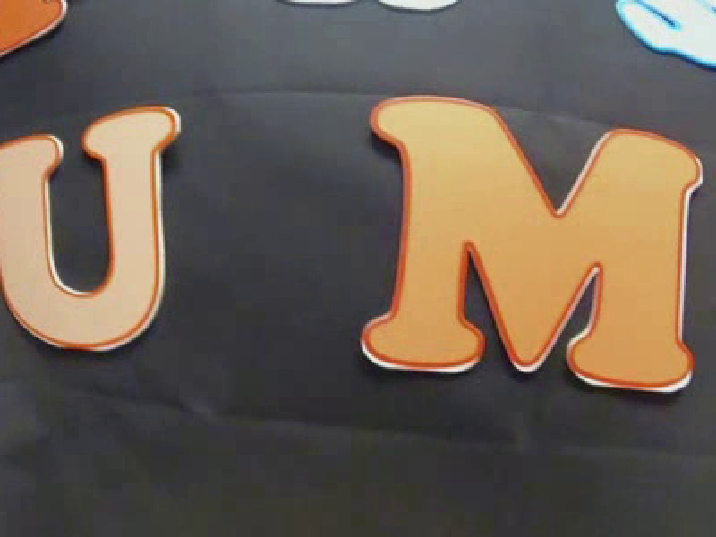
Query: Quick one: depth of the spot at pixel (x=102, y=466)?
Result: 0.559 meters.
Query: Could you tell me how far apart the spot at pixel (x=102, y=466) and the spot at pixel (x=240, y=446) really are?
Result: 0.177 meters.
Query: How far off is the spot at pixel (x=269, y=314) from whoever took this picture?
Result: 0.545 meters.
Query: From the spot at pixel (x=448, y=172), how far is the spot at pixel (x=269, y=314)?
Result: 0.231 meters.
